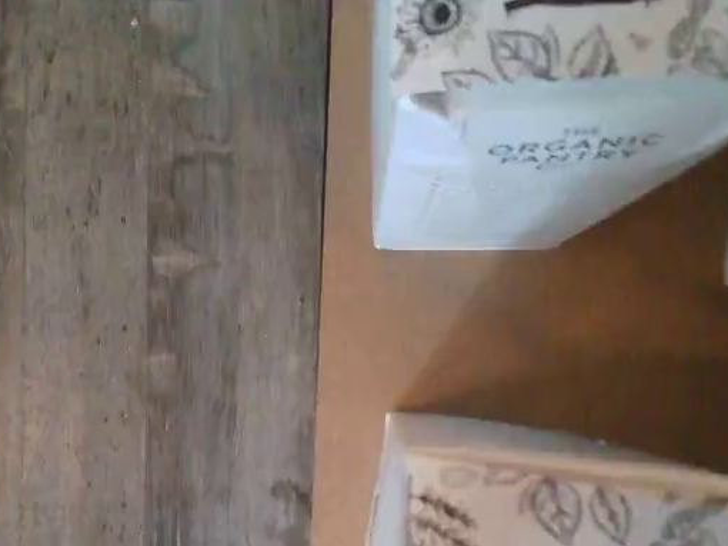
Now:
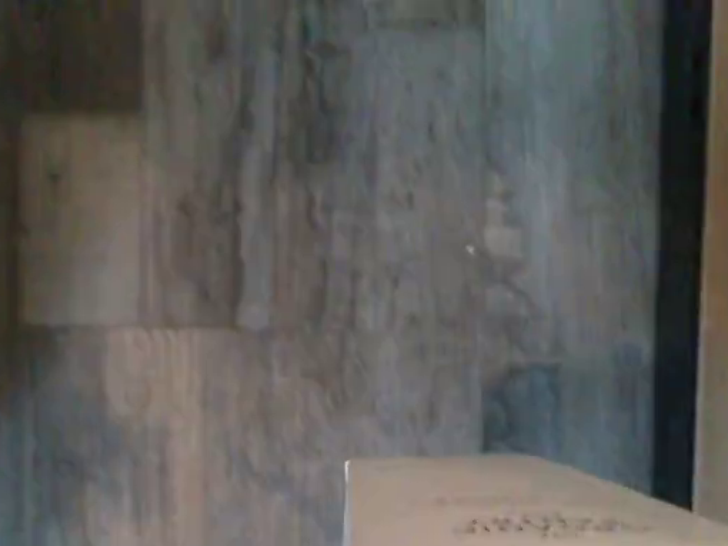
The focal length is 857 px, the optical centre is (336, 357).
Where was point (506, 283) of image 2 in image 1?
[173, 59]
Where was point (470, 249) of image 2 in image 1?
[133, 23]
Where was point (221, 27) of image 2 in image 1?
out of view
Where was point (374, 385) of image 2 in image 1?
[27, 174]
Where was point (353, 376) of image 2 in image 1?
[2, 164]
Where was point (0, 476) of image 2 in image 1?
out of view
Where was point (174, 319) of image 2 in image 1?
out of view
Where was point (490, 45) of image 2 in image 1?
out of view
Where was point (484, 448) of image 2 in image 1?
[152, 245]
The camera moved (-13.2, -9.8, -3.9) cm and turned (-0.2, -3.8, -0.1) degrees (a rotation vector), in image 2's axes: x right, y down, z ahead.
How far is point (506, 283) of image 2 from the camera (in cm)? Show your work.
In image 1: (173, 59)
Lens distortion: small
Without the rotation = (173, 59) rotated by (0.2, 3.8, 0.1) degrees = (232, 58)
Shift in x = 232 - 506 = -274 px
Pixels from centre = 232 - 336 = -104 px
Depth = (focal length · move right - pixels from centre · move ahead) / shift = (857 · (-13.2) - (-104) · (-3.9)) / (-274) = (-11312.4 - 405.6) / (-274) = -11718 / (-274) = 42.8 cm
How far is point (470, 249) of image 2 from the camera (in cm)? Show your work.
In image 1: (133, 23)
Lens distortion: small
Without the rotation = (133, 23) rotated by (0.2, 3.8, 0.1) degrees = (193, 24)
Shift in x = 193 - 470 = -277 px
Pixels from centre = 193 - 336 = -143 px
Depth = (focal length · move right - pixels from centre · move ahead) / shift = (857 · (-13.2) - (-143) · (-3.9)) / (-277) = (-11312.4 - 557.7) / (-277) = -11870.1 / (-277) = 42.9 cm
